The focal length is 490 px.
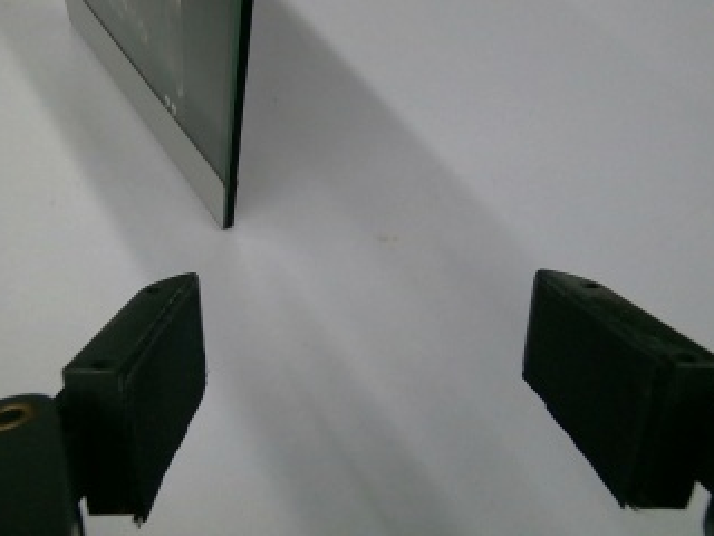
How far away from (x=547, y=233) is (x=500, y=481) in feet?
0.352

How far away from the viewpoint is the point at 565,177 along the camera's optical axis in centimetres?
23.5

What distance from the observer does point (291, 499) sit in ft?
0.545

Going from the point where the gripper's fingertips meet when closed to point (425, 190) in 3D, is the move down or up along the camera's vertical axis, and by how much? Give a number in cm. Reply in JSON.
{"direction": "up", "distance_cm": 4.2}

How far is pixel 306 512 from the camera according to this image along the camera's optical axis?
165 millimetres

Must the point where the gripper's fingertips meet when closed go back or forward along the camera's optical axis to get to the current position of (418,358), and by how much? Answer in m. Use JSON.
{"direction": "forward", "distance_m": 0.079}

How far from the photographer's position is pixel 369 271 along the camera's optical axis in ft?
0.673

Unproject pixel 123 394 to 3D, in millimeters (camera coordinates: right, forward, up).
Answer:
(-31, 63, -17)

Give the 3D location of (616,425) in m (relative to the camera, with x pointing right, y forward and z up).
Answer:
(0.039, 0.076, -0.024)

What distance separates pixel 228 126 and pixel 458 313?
115 mm

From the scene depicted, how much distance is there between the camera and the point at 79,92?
230 mm

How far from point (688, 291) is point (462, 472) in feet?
0.419

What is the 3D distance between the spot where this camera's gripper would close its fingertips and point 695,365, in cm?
6.3

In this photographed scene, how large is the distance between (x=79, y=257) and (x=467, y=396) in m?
0.167

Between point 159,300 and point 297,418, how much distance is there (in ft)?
0.351

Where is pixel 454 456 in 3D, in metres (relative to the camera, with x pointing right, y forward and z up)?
(0.035, 0.178, -0.068)

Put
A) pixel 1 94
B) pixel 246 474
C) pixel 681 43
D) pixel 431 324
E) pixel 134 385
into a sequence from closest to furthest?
pixel 134 385 → pixel 246 474 → pixel 431 324 → pixel 1 94 → pixel 681 43

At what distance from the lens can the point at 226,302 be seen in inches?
7.61

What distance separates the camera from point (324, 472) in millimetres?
171

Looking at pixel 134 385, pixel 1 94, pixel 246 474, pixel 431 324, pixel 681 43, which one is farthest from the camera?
pixel 681 43

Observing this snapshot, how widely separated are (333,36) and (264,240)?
0.126 m

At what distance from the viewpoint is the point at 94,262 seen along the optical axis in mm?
195

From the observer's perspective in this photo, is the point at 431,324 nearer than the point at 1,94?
Yes

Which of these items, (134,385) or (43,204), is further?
(43,204)

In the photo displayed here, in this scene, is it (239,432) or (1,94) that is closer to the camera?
(239,432)

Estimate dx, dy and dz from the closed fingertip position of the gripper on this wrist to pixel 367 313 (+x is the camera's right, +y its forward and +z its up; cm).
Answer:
(0.3, 8.4, -1.2)

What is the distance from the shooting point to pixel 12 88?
0.228 meters
